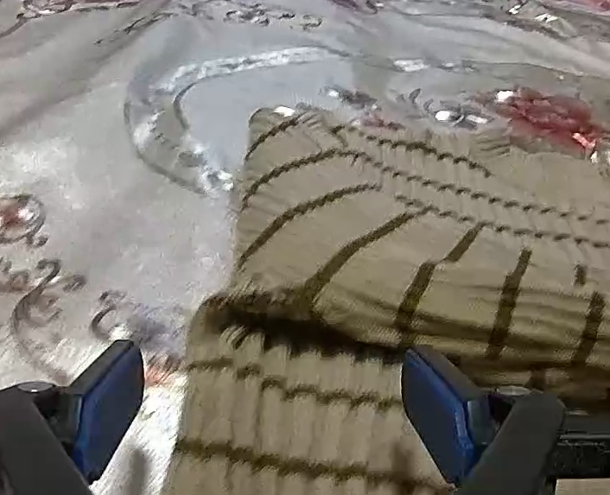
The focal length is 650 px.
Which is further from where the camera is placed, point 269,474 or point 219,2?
point 219,2

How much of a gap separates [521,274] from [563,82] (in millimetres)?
391

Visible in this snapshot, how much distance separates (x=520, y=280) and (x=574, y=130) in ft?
0.93

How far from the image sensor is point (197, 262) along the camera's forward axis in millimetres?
246

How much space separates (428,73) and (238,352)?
374 mm

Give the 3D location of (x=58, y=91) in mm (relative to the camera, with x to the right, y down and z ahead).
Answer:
(-154, -97, 374)

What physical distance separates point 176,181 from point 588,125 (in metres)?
0.34

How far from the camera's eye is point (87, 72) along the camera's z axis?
0.39m

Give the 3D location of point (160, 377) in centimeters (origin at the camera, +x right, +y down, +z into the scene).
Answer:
(-4.5, 4.1, 19.5)

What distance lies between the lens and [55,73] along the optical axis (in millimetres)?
402

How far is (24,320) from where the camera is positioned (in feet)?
0.68

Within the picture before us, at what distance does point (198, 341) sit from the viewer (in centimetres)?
19.1

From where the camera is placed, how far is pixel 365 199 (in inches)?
10.26

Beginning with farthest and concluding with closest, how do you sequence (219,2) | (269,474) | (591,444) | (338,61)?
(219,2)
(338,61)
(269,474)
(591,444)

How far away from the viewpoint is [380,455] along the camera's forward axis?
17.4 cm

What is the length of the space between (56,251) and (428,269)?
142mm

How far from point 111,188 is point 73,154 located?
0.128ft

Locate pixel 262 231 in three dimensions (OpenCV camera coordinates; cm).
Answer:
(-1.6, -0.6, 23.7)

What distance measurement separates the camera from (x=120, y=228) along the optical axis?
0.851 feet

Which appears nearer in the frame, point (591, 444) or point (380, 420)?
point (591, 444)

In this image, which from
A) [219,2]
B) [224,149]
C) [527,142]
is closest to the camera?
[224,149]

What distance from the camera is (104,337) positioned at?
0.673ft

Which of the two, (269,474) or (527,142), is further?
(527,142)
